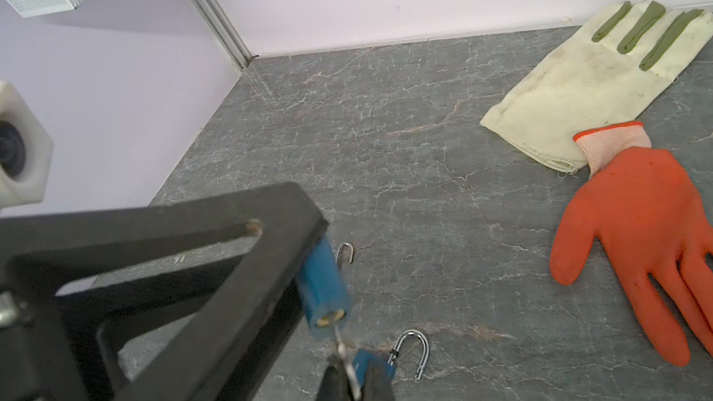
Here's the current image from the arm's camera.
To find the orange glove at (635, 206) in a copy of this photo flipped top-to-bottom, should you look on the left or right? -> Right
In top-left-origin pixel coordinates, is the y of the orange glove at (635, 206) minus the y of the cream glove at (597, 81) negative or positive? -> Positive
